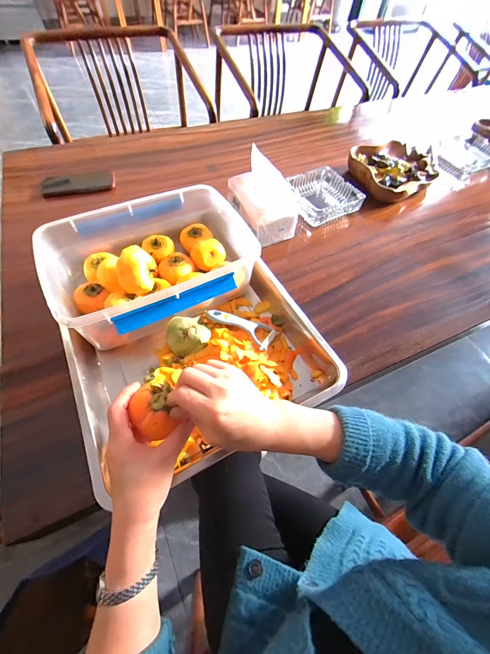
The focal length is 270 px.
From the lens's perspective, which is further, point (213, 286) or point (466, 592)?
point (213, 286)

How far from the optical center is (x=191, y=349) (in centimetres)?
42.3

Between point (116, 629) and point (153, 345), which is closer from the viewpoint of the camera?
point (116, 629)

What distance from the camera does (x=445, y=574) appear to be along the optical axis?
0.220m

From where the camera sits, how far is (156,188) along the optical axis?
0.700 meters

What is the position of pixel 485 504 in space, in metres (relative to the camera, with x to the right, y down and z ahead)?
(0.210, 0.155, 0.238)

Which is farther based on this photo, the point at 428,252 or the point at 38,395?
the point at 428,252

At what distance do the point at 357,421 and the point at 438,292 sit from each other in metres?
0.420

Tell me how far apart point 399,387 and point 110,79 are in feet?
6.267

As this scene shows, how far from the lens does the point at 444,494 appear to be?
0.858 feet

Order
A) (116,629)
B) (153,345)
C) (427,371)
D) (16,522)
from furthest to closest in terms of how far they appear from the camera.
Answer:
(427,371)
(153,345)
(16,522)
(116,629)

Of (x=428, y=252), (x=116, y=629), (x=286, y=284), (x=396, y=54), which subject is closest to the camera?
(x=116, y=629)

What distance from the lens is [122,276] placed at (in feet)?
1.268

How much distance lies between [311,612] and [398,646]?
7.5 cm

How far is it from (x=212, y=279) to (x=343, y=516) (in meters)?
0.488

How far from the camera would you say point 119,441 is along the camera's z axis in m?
0.260

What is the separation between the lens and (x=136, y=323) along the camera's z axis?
1.248ft

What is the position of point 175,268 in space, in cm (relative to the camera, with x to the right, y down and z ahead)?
(-12.3, -10.2, 47.9)

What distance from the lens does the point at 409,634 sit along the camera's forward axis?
0.199m

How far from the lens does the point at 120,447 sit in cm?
25.7

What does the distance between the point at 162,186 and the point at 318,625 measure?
826 millimetres

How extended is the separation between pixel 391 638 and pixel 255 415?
0.188 meters

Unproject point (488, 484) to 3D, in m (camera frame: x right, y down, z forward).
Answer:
(0.225, 0.146, 0.251)
